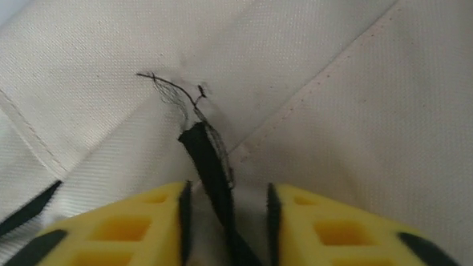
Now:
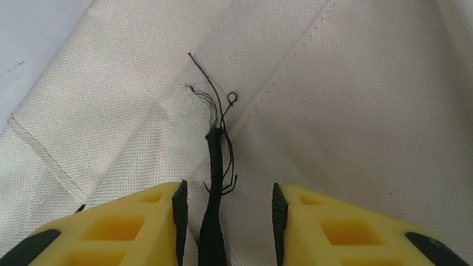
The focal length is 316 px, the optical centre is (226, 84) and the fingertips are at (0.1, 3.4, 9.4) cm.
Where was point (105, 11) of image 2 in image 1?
out of view
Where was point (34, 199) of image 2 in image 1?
out of view
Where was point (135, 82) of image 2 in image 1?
[146, 42]
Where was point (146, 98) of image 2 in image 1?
[157, 64]
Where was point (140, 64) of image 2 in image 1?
[156, 21]
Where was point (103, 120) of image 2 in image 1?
[98, 81]
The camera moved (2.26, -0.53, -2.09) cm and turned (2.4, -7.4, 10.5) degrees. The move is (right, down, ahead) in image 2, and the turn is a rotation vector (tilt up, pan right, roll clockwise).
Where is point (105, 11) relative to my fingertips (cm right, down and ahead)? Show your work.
Match in image 1: out of view, so can't triangulate
Depth ≈ 13.6 cm
Right of the camera = (x - centre x) · depth / focal length = (105 - 226) · 13.6 / 316 = -5.2 cm
Down from the camera = (y - centre y) · depth / focal length = (11 - 84) · 13.6 / 316 = -3.1 cm
From the fingertips = (right, down, depth) - fingertips = (-5.2, -3.1, 13.6) - (0.1, 3.4, 9.4) = (-5.3, -6.5, 4.2) cm
If I closed now, would that point be between the fingertips? no
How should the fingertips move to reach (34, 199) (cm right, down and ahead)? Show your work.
Match in image 1: out of view, so can't triangulate
Depth ≈ 13.6 cm
Right of the camera = (x - centre x) · depth / focal length = (34 - 226) · 13.6 / 316 = -8.3 cm
Down from the camera = (y - centre y) · depth / focal length = (199 - 84) · 13.6 / 316 = 4.9 cm
From the fingertips = (right, down, depth) - fingertips = (-8.3, 4.9, 13.6) - (0.1, 3.4, 9.4) = (-8.4, 1.5, 4.2) cm
If I closed now, would that point be between the fingertips? no
